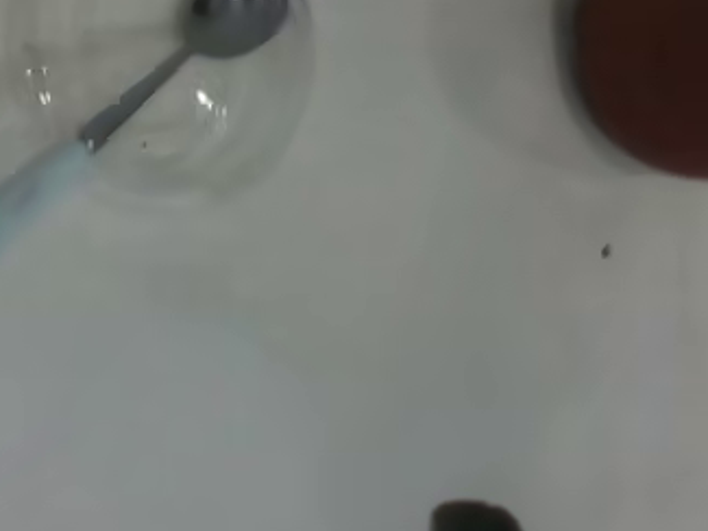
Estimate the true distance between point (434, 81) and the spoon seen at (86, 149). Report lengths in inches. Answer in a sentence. The distance from point (434, 81) to the spoon seen at (86, 149) is 4.8 inches.
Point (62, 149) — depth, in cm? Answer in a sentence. The z-distance from the camera to point (62, 149) is 36.6 centimetres.
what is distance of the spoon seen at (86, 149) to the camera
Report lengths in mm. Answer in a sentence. The z-distance from the camera to the spoon seen at (86, 149) is 370 millimetres.
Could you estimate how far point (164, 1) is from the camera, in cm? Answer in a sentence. Point (164, 1) has a depth from the camera of 38.0 centimetres.
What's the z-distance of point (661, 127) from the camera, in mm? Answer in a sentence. The camera sees point (661, 127) at a depth of 430 millimetres.
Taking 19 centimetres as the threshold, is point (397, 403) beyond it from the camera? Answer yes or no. yes
